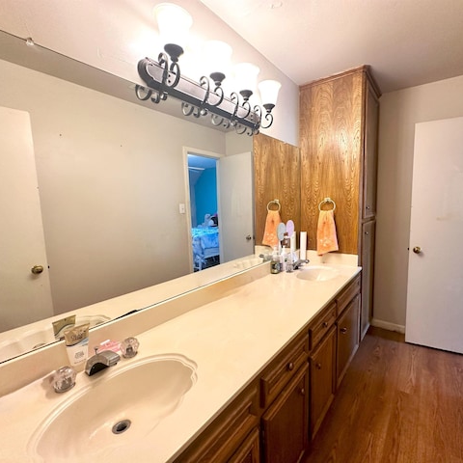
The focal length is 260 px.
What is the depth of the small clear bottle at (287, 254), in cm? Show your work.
Edges: (286, 232), (289, 272)
Real span: about 32.8 cm
Span in pixels = sqrt((289 - 286)^2 + (272 - 232)^2) = 40 px
Depth = focal length * real span / span in pixels = 260 * 32.8 / 40 = 213.2 cm
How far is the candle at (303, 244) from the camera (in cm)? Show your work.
Edges: (303, 231), (303, 260)
Real span: about 25.9 cm
Span in pixels = 260 - 231 = 29 px
Depth = focal length * real span / span in pixels = 260 * 25.9 / 29 = 232.2 cm
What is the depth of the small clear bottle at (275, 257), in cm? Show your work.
Edges: (276, 245), (276, 274)
Real span: about 22.9 cm
Span in pixels = 274 - 245 = 29 px
Depth = focal length * real span / span in pixels = 260 * 22.9 / 29 = 205.3 cm
